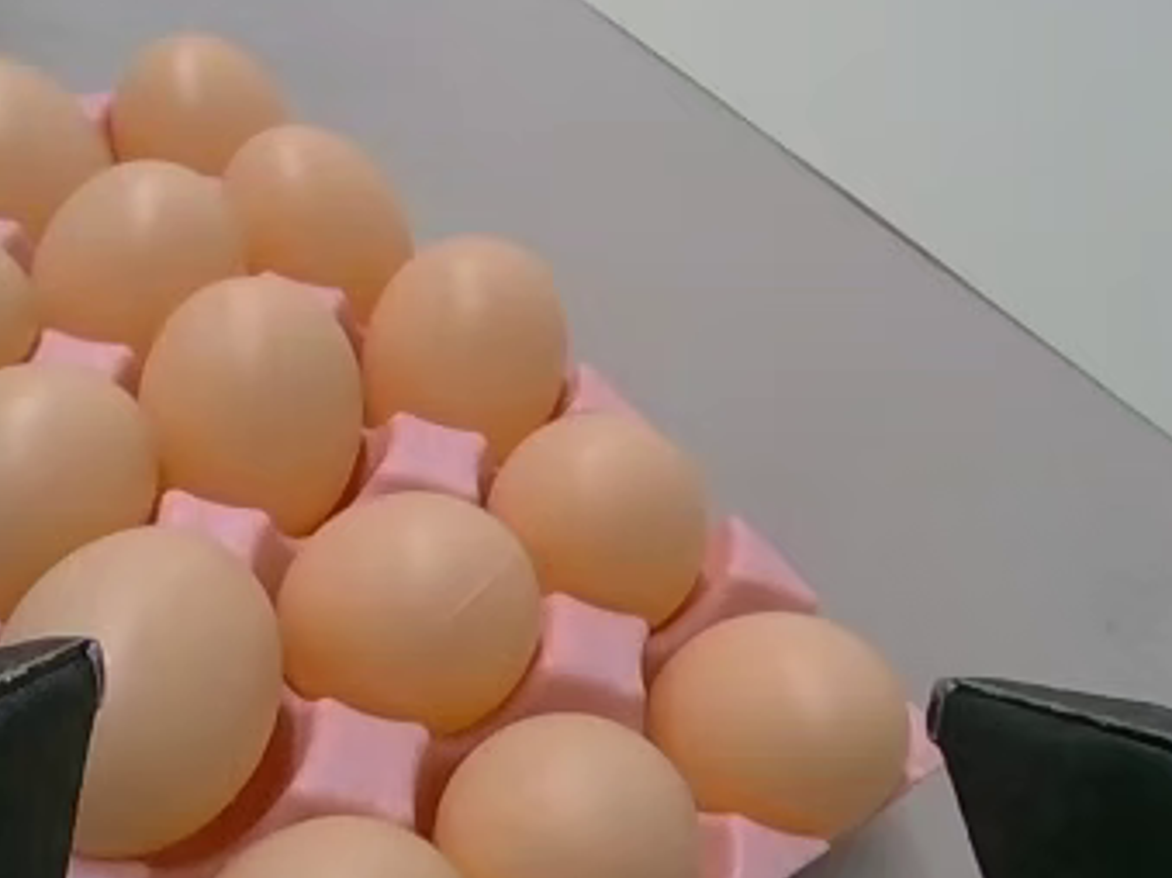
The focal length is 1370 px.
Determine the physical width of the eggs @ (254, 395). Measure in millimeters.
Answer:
approximately 39 mm
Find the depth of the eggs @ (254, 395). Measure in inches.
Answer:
approximately 9.2 in
